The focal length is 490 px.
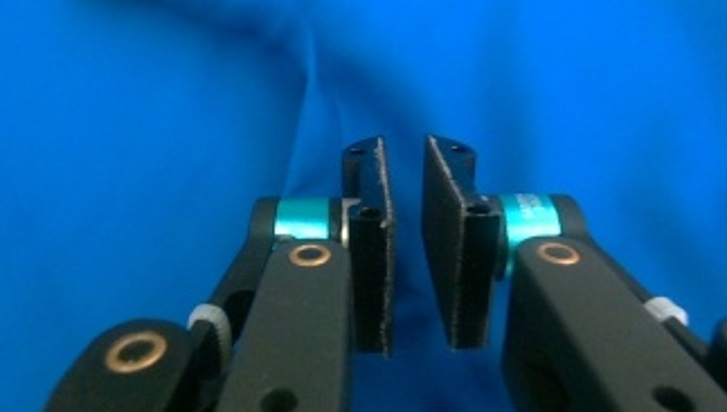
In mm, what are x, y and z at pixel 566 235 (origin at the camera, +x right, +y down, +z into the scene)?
(34, 5, 84)

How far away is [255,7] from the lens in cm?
15.8

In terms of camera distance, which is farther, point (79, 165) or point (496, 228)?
point (79, 165)

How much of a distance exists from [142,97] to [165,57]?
0.053 ft

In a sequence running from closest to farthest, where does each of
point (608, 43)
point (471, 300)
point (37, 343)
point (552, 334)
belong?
1. point (552, 334)
2. point (471, 300)
3. point (37, 343)
4. point (608, 43)

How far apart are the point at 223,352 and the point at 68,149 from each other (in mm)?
115

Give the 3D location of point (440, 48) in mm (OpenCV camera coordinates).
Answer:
(24, -49, 151)

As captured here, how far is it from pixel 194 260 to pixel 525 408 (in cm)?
9.8

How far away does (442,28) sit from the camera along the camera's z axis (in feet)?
0.50

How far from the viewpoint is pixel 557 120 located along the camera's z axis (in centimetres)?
14.5

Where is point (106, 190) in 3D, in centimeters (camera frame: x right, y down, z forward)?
(-7.7, -0.5, 14.5)

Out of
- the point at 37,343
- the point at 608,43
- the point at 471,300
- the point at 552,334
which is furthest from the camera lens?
the point at 608,43

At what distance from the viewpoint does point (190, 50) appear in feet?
0.52

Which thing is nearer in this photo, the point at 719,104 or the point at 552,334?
the point at 552,334

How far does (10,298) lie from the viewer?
0.13 metres

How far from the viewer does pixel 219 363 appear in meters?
0.06

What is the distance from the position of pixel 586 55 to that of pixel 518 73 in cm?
2.9

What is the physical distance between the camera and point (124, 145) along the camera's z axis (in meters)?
0.15

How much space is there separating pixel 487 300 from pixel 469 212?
0.056 ft

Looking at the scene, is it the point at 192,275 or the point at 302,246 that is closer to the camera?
the point at 302,246

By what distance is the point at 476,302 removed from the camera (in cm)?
9.0

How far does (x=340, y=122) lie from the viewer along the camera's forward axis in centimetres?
15.2

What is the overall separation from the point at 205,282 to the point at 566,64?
0.13 meters
